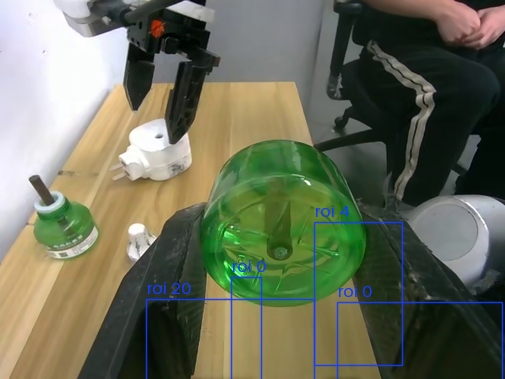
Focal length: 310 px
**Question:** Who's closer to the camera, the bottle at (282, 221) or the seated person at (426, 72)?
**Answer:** the bottle

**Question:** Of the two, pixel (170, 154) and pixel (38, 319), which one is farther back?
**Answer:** pixel (170, 154)

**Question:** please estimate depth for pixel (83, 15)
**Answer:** approx. 20.9 centimetres

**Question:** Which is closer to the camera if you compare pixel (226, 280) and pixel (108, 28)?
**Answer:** pixel (226, 280)

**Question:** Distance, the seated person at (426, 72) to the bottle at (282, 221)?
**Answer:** approx. 83.3 centimetres

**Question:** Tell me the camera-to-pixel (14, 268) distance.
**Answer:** approx. 24.3 centimetres

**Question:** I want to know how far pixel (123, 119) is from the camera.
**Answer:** approx. 41.2 centimetres

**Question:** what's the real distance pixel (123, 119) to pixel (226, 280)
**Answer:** approx. 38.2 centimetres

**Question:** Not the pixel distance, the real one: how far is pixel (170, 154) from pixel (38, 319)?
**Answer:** approx. 17.2 centimetres

